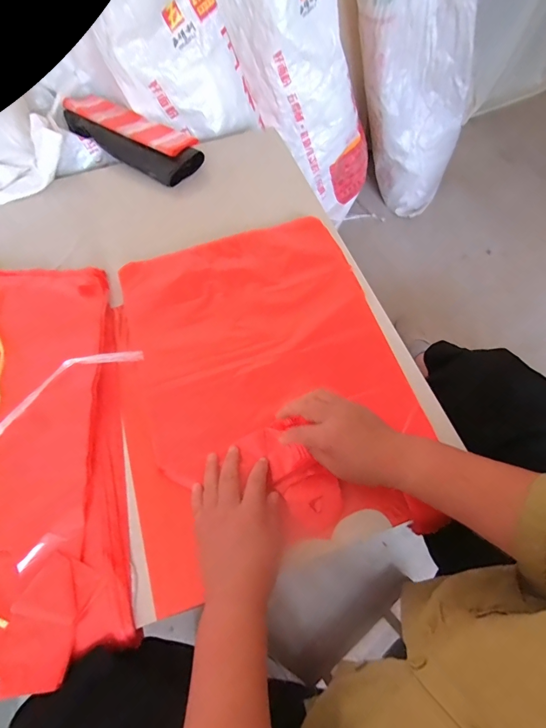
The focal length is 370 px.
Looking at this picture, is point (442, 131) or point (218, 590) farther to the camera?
point (442, 131)

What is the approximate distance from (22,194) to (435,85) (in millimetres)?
1003

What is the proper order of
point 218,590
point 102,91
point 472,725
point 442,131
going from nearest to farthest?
point 472,725 < point 218,590 < point 102,91 < point 442,131

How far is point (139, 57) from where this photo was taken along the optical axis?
666 millimetres

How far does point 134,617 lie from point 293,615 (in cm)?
45.1

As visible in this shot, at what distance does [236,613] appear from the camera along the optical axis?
0.331m

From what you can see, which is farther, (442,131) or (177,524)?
(442,131)

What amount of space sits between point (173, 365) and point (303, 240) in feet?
0.963

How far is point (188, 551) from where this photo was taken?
432 mm

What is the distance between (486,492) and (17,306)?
641 millimetres

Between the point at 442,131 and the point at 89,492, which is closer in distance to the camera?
the point at 89,492

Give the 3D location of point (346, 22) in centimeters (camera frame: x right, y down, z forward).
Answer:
(19.8, -91.9, 98.8)

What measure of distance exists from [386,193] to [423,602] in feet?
3.853

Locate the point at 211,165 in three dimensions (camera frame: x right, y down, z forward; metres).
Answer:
(-0.123, -0.397, 0.733)

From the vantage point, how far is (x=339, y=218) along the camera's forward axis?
1.128 metres

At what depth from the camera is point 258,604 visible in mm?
348

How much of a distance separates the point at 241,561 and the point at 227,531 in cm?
3.5

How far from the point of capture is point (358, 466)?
399 mm

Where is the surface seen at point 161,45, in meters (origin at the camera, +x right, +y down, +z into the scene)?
(-0.203, -0.580, 0.669)

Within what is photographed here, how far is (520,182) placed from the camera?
4.250 feet

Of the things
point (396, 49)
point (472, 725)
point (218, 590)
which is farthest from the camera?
point (396, 49)

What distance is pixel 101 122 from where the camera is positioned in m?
0.710

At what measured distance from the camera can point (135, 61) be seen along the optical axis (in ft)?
2.191
